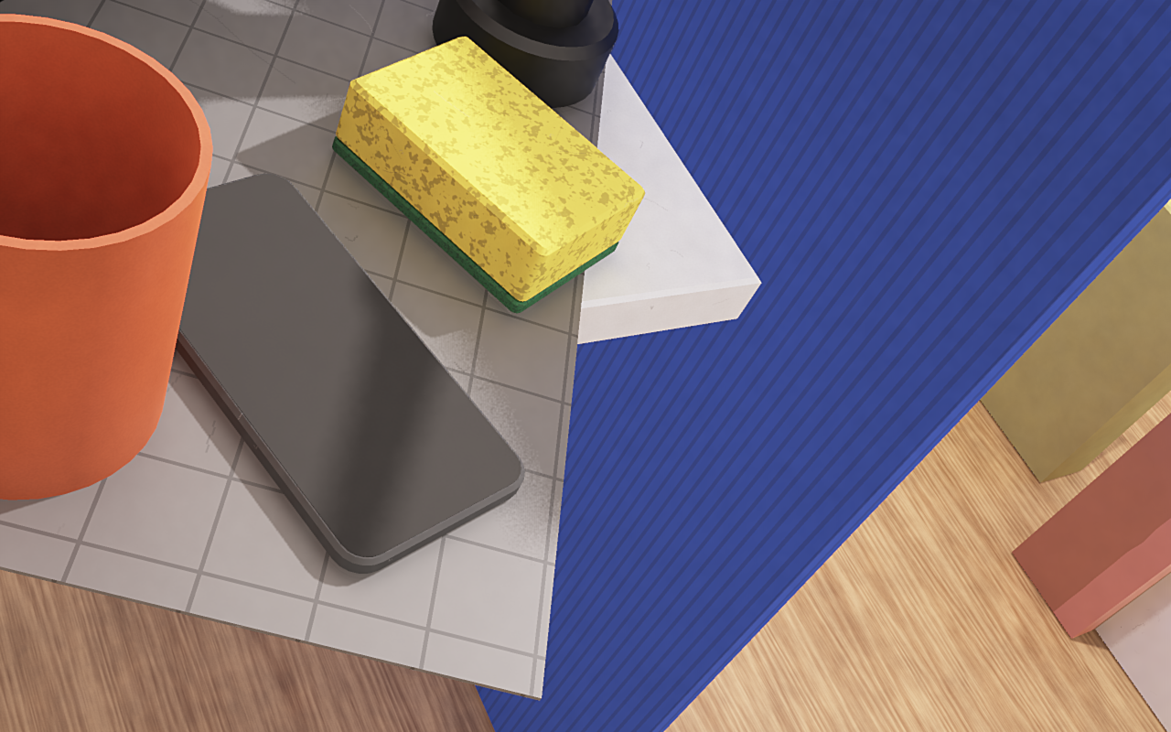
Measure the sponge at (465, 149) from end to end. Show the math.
Actual size: about 11.1 cm
Opposite edges: (378, 70), (593, 264)
Size in the image = sqrt((593 - 378)^2 + (264 - 70)^2) = 290 px
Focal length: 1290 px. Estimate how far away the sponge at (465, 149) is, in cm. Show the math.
Distance from the camera = focal length * actual size / size in the image = 1290 * 11.1 / 290 = 49.4 cm
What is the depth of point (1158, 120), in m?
0.644
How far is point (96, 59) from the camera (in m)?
0.352
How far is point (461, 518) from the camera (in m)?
0.414
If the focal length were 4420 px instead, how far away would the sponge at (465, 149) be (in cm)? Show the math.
Distance from the camera = focal length * actual size / size in the image = 4420 * 11.1 / 290 = 169.2 cm
